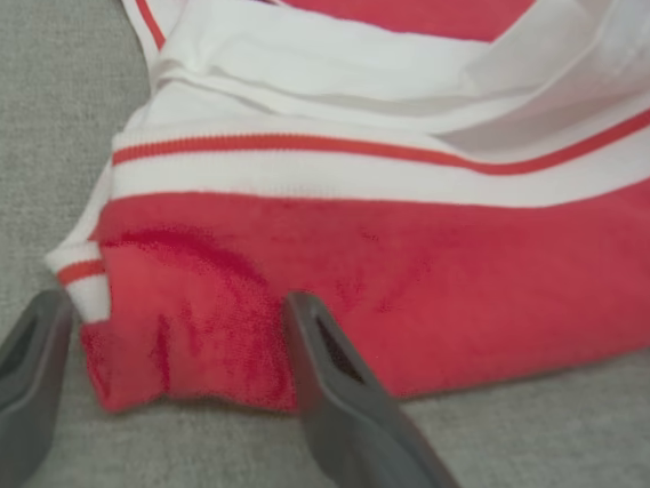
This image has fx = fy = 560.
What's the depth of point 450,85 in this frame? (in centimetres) 14.4 centimetres from the camera.
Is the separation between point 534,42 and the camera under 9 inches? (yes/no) Yes.
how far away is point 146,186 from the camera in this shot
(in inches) Depth: 3.9 inches.
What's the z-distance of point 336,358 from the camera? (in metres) Looks like 0.091 metres.
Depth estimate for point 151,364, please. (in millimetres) I'd say 94 millimetres.
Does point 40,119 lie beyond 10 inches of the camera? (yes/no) No.
